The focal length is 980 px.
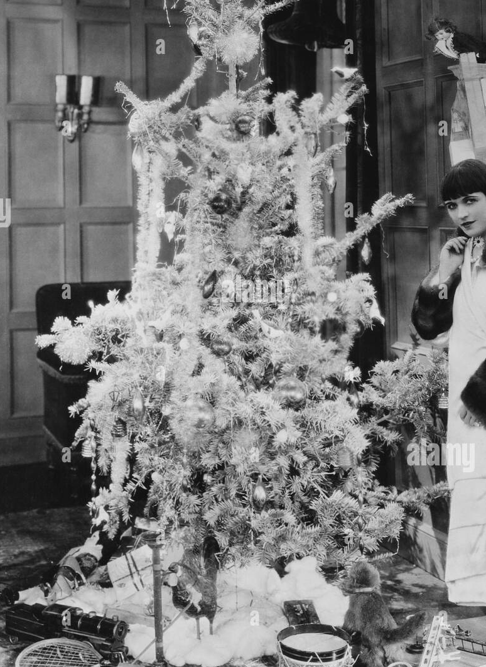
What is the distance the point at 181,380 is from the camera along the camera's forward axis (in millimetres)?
3406

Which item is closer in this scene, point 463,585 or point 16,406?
point 463,585

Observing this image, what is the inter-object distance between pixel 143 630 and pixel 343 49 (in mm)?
2799

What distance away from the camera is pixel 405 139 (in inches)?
161

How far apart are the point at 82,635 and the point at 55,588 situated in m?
0.36

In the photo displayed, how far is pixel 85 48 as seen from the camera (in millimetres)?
6039

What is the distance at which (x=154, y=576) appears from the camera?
10.8ft

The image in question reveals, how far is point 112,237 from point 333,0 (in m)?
2.45

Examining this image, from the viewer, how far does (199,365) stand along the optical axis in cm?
349

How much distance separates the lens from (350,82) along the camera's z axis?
3568 mm

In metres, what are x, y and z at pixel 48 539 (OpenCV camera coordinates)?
(-0.92, 0.98, 4.68)

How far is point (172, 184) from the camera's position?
20.7ft

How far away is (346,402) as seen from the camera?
3612 mm

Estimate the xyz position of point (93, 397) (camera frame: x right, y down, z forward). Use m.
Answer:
(-0.53, 0.22, 3.47)

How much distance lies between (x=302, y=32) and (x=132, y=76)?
216 cm

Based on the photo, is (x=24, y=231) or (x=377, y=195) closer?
(x=377, y=195)

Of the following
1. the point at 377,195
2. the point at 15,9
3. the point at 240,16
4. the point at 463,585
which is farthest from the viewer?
the point at 15,9

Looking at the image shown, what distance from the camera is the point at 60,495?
5.36 meters

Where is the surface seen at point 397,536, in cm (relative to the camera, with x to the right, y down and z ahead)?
(57, 74, 359)

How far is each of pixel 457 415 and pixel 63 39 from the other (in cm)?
404

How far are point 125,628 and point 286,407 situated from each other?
3.17 feet

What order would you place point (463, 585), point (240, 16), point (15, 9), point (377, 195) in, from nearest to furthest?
point (463, 585), point (240, 16), point (377, 195), point (15, 9)

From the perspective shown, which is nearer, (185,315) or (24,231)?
(185,315)
